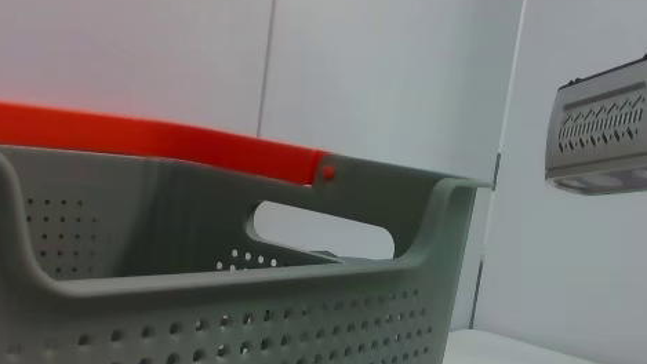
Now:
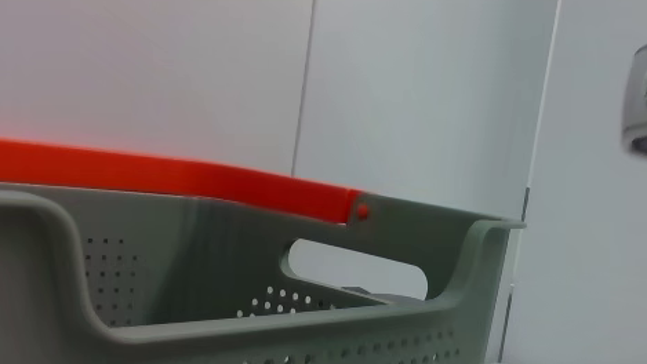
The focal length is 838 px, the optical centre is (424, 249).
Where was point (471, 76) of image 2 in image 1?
[441, 38]
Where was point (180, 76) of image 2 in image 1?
[138, 32]
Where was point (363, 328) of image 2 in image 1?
[325, 286]
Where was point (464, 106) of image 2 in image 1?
[434, 69]
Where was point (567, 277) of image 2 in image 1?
[538, 243]
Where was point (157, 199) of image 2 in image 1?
[117, 159]
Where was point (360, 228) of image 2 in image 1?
[326, 189]
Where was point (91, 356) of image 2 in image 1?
[36, 310]
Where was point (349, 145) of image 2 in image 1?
[316, 107]
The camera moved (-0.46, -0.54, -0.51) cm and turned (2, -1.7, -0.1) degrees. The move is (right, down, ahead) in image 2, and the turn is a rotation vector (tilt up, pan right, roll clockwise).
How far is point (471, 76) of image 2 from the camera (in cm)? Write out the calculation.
In image 1: (441, 38)
Lens distortion: small
Corrected for the turn = (441, 38) rotated by (-2, 1.7, 0.1) degrees = (466, 69)
Shift in y = 69 - 76 = -7 px, too small to triangulate
Depth ≈ 82.4 cm
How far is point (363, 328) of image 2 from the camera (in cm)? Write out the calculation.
In image 1: (325, 286)
Lens distortion: small
Corrected for the turn = (325, 286) rotated by (-2, 1.7, 0.1) degrees = (350, 315)
Shift in x = 350 - 363 = -13 px
Pixels from centre = 350 - 424 = -74 px
Depth = (focal length × move right - pixels from centre × move ahead) / shift = (838 × (-0.46) - (-74) × (-0.51)) / (-13) = (-385.48 - 37.74) / (-13) = -423.22 / (-13) = 32.6 cm
